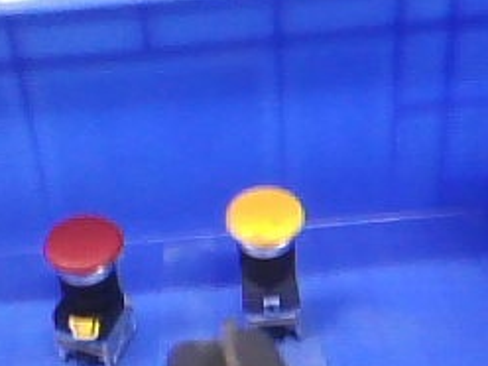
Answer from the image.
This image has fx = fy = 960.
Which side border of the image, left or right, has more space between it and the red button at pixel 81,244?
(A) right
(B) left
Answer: (A) right
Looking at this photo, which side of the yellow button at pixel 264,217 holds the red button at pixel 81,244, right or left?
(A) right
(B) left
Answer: (B) left
